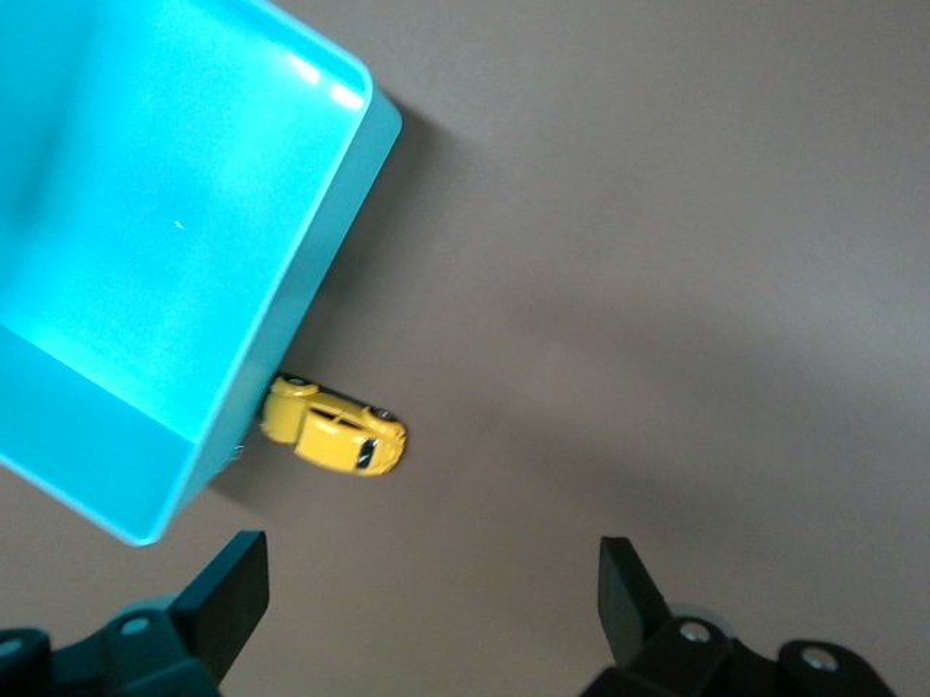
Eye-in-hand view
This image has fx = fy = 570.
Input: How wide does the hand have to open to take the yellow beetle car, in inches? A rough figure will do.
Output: Approximately 2 inches.
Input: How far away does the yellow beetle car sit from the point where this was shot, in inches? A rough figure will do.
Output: It's about 16 inches away.
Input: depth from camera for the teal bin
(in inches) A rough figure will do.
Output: The teal bin sits about 16 inches away.
